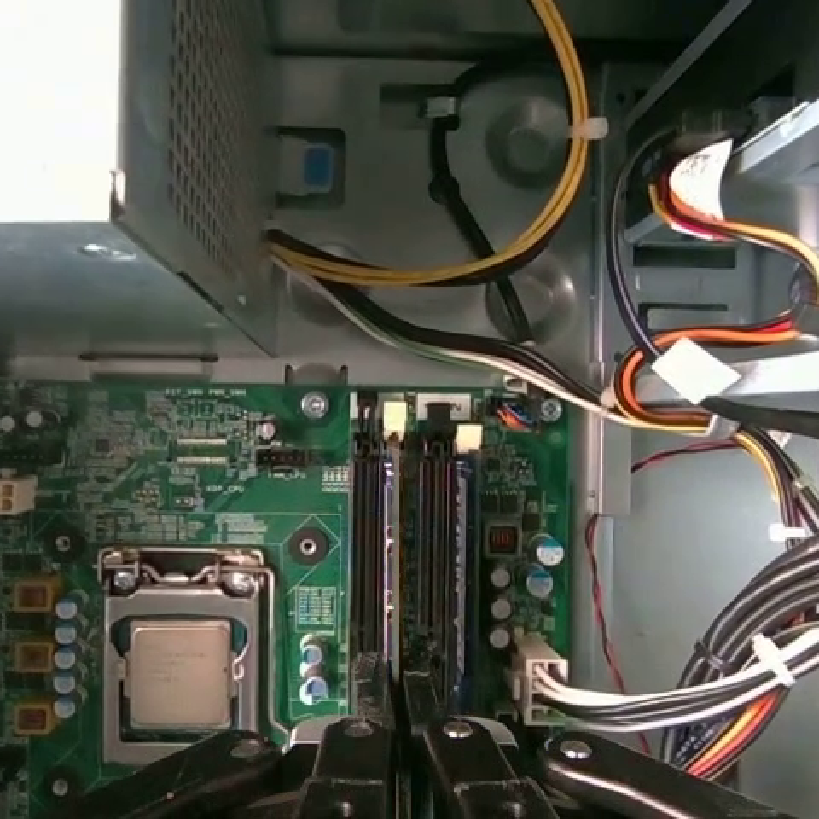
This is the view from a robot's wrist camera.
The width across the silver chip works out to 3.1 cm.
